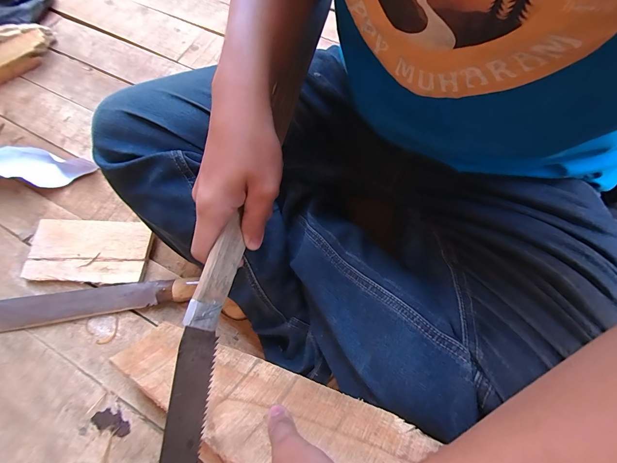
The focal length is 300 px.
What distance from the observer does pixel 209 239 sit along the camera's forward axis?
0.753ft

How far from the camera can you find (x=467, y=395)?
18.9cm

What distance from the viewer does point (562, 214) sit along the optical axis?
0.27 metres

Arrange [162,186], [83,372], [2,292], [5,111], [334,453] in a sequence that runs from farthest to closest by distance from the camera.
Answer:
[5,111], [2,292], [83,372], [162,186], [334,453]

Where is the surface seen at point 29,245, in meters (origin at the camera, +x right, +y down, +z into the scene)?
(-0.431, 0.022, 0.468)

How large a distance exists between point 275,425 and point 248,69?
263 mm

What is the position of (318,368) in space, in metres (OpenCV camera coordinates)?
(0.010, 0.144, 0.319)

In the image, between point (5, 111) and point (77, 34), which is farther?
point (77, 34)

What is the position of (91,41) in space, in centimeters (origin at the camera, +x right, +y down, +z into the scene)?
(-47.7, -41.8, 66.7)

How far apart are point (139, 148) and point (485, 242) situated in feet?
1.12

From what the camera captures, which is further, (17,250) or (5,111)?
(5,111)

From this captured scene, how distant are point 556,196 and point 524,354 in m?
0.16

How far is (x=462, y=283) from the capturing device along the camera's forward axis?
9.81 inches

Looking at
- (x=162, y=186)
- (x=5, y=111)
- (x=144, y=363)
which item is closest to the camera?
(x=162, y=186)

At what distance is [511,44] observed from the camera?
0.564 feet

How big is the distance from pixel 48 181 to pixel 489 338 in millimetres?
702

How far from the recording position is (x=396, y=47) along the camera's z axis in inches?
8.47

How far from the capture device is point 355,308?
0.870 feet

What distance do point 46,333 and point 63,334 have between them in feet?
0.08

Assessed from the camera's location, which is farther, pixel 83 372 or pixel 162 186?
pixel 83 372

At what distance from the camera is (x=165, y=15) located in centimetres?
69.8

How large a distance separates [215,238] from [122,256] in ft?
0.99

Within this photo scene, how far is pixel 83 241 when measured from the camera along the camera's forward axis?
0.46 m
